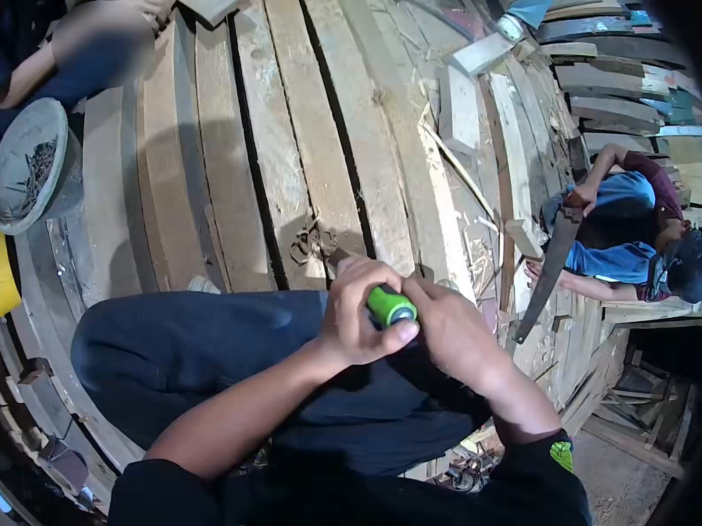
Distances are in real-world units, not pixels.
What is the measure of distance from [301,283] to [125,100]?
555 mm

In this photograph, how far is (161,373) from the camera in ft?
0.63

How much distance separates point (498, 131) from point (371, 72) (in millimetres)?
458

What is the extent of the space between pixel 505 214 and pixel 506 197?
0.171 feet

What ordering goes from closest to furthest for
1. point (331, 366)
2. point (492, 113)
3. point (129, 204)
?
1. point (331, 366)
2. point (129, 204)
3. point (492, 113)

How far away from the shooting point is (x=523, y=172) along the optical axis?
2.218 feet

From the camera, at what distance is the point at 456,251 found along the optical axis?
64.2 cm

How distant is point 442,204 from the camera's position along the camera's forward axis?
614 mm

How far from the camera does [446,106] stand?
0.58 metres

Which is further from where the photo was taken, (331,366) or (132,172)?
(132,172)

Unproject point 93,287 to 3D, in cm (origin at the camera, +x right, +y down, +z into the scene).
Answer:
(-61.4, 5.5, 42.7)

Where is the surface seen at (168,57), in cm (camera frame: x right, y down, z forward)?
(-33.7, -40.7, 31.5)

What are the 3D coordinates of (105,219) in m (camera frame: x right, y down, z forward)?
(-0.460, -0.088, 0.349)

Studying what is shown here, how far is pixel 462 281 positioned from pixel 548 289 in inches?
9.71

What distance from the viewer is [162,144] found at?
35.3 centimetres

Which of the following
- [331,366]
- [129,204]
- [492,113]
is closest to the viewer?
[331,366]

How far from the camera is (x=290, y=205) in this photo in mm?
440

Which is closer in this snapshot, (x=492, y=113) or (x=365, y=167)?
(x=365, y=167)

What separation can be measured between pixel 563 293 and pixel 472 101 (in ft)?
2.72

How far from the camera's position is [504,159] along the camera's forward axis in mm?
662

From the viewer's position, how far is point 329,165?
1.451 ft

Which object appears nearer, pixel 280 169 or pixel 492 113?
pixel 280 169

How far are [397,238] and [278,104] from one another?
0.33m
